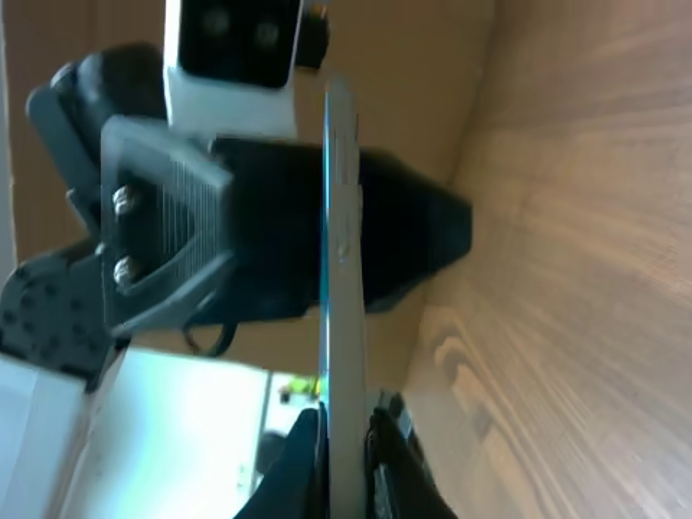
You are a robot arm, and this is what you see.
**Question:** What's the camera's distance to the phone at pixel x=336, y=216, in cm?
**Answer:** 10.0 cm

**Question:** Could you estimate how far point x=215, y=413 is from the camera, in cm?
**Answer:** 292.4 cm

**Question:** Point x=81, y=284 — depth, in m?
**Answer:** 0.231 m

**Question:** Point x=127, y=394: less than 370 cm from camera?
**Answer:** yes

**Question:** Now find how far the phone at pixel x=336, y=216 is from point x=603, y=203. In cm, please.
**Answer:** 39.6 cm

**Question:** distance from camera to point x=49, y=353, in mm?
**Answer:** 242 mm

